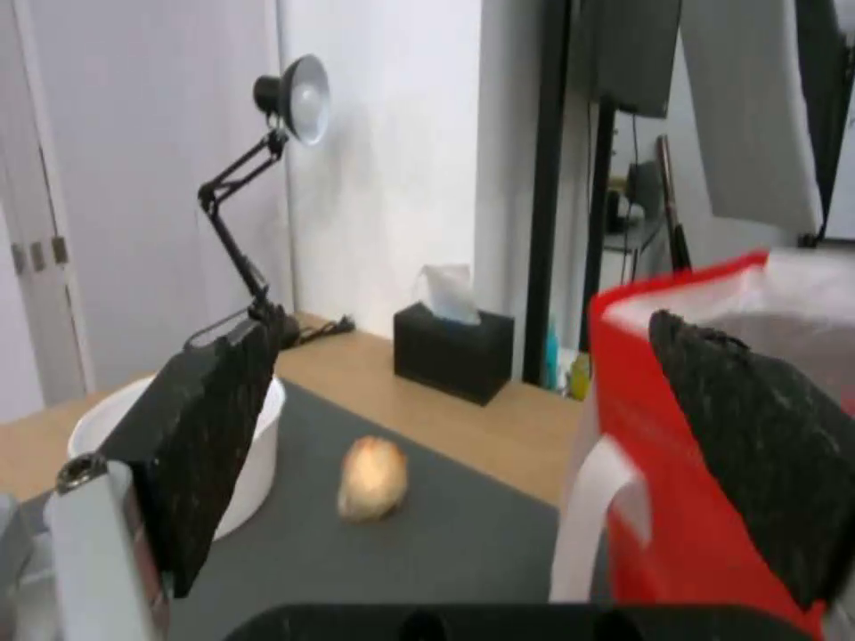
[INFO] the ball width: 0.084 metres
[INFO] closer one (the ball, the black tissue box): The ball
